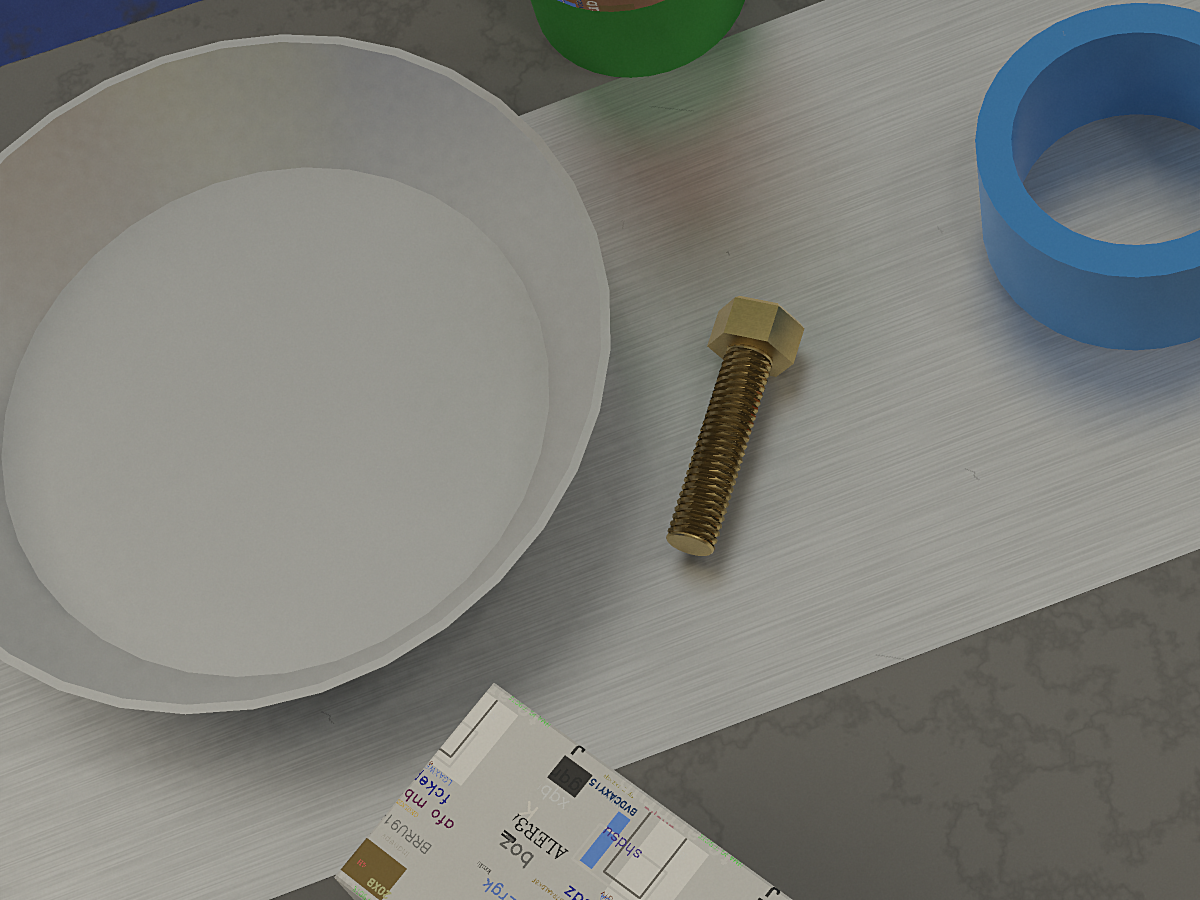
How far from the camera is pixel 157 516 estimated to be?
88.4cm

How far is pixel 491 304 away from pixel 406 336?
0.098 ft

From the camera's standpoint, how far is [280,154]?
3.051 feet

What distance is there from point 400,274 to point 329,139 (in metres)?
0.056

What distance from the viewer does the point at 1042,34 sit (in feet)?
2.802

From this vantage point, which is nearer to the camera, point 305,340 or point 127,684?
point 127,684

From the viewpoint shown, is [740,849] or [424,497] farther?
[424,497]

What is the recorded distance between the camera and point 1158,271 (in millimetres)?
812

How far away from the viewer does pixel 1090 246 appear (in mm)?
819

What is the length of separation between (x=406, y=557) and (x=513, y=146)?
0.138 m

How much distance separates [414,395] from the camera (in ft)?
2.910

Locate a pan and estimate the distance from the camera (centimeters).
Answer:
(280, 369), 90.0 centimeters

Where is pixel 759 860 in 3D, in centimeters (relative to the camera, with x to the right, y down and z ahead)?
(4.7, 12.2, 80.6)

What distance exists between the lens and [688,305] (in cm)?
88.9

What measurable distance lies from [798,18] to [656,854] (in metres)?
0.342

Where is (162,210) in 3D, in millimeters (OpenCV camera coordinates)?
(-151, -82, 934)

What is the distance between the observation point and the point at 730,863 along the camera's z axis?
2.302 feet
